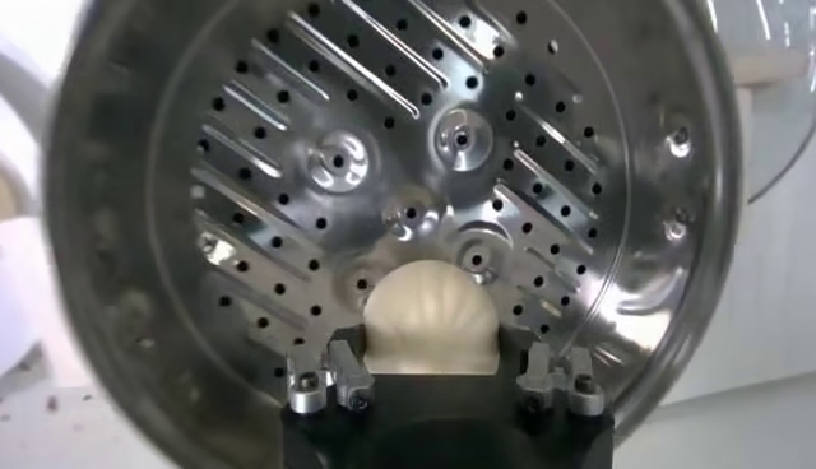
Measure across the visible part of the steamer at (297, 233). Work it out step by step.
True span ≈ 29.0 cm
Edges: (51, 233), (735, 233)
Span in pixels = 735 - 51 = 684 px
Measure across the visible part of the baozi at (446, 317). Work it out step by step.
True span ≈ 7.0 cm
Edges: (364, 317), (497, 317)
Span in pixels = 497 - 364 = 133 px
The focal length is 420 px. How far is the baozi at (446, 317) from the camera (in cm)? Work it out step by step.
Distance from the camera = focal length × true span / span in pixels = 420 × 7.0 / 133 = 22.1 cm
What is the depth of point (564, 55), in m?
0.24
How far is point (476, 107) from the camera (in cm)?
24.1
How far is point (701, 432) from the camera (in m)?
0.46
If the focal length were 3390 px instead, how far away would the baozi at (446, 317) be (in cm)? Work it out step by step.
Distance from the camera = focal length × true span / span in pixels = 3390 × 7.0 / 133 = 178.4 cm
